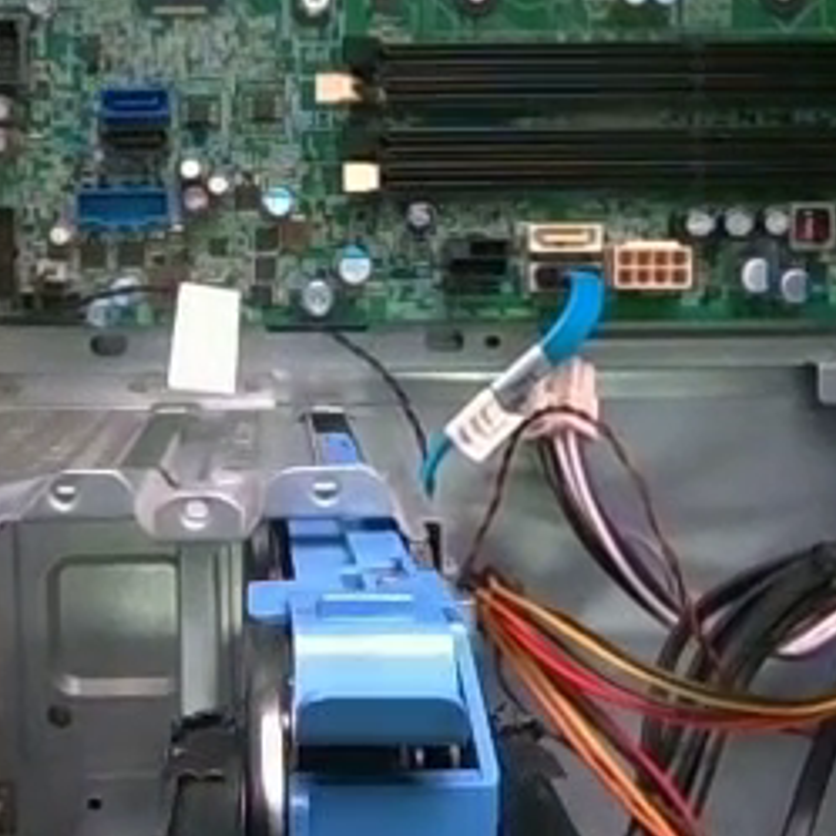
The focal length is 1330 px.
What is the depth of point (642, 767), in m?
0.28
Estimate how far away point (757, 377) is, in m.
0.34
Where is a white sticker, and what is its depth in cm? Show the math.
Pixel: (203, 323)
Endpoints: (201, 390), (210, 286)
Size in pixels = √((210 - 201)² + (390 - 286)²) = 104 px
Real size ≈ 2.2 cm
Distance = focal length × real size / size in pixels = 1330 × 2.2 / 104 = 28.1 cm
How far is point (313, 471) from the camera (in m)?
0.20
